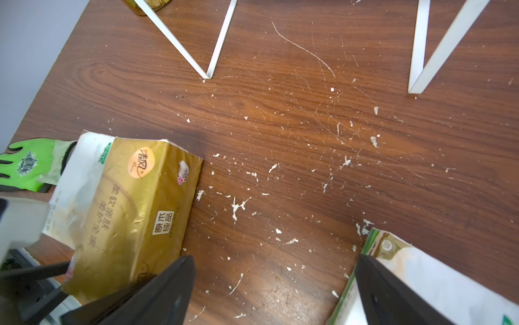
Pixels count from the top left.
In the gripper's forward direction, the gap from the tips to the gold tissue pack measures 0.08 m.
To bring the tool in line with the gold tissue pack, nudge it left.
